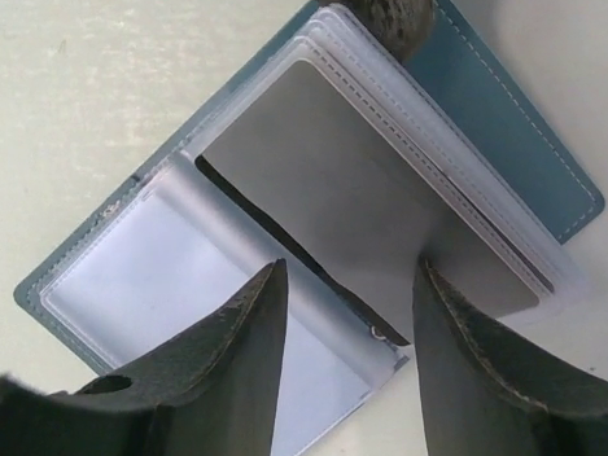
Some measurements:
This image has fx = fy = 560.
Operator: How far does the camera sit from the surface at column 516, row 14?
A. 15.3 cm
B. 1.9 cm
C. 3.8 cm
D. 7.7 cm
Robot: A. 15.3 cm
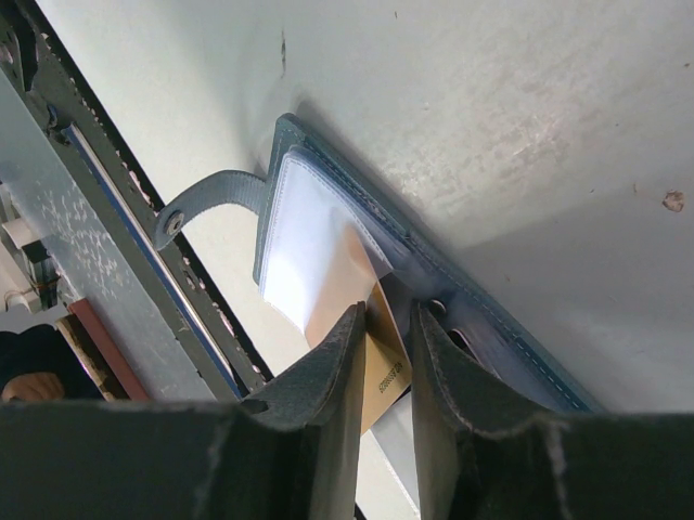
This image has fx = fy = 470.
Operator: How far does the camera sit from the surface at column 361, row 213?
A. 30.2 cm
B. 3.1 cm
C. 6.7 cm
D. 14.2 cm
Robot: D. 14.2 cm
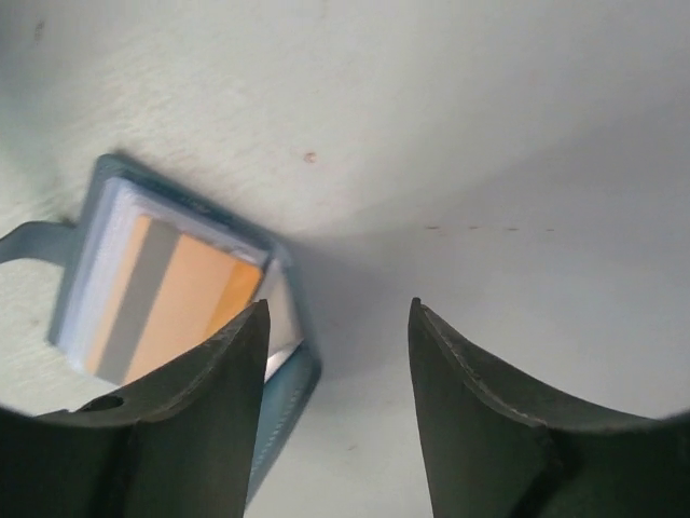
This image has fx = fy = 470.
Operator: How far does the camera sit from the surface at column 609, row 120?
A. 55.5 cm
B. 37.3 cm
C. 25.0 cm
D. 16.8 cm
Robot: D. 16.8 cm
